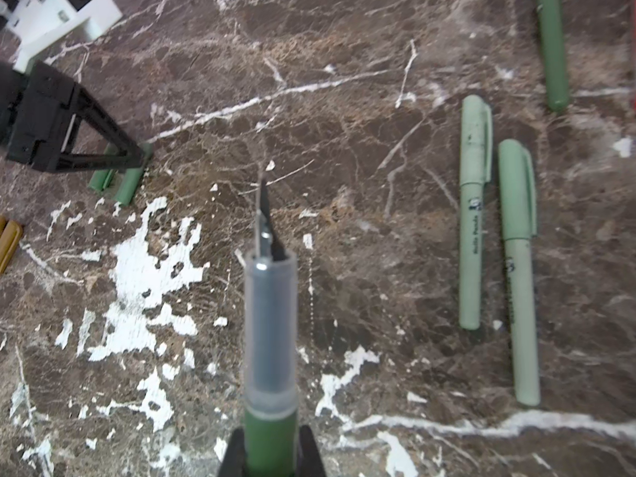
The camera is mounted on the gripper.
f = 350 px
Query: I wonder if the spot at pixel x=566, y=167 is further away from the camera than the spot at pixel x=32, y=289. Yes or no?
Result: no
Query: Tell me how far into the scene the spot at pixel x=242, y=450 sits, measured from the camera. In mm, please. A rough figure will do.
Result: about 83 mm
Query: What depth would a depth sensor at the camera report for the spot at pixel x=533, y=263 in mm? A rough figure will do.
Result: about 222 mm
